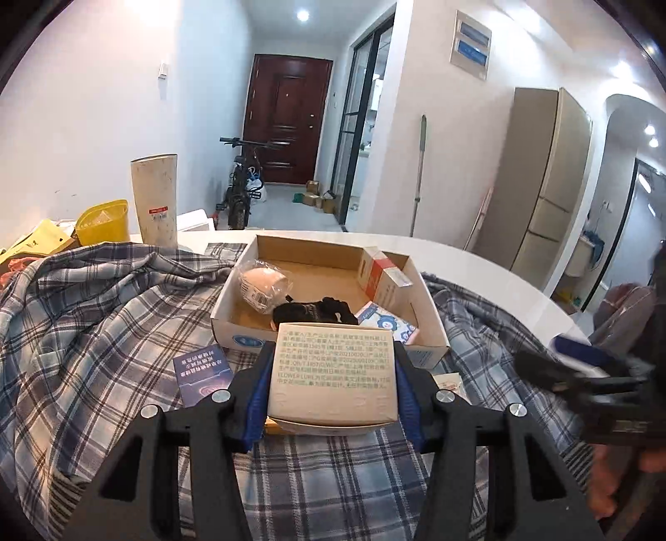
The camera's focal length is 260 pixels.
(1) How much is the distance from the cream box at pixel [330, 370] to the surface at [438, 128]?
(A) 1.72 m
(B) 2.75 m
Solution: (A) 1.72 m
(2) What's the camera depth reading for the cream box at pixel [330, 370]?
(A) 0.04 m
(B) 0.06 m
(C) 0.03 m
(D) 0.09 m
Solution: (D) 0.09 m
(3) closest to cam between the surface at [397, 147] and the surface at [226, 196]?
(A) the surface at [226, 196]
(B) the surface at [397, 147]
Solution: (B) the surface at [397, 147]
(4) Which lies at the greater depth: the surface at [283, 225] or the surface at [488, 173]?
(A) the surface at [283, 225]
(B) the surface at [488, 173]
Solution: (A) the surface at [283, 225]
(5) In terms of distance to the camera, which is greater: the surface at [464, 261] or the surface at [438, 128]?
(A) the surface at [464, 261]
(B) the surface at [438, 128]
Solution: (B) the surface at [438, 128]
